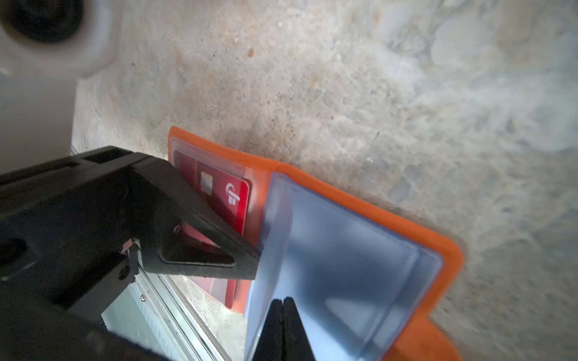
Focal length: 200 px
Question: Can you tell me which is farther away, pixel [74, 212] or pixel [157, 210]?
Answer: pixel [157, 210]

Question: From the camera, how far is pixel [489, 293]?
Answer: about 6.2 centimetres

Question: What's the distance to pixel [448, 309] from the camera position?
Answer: about 7.0 centimetres

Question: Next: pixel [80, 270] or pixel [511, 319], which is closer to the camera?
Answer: pixel [511, 319]

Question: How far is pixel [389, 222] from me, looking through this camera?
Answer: about 7.4 centimetres

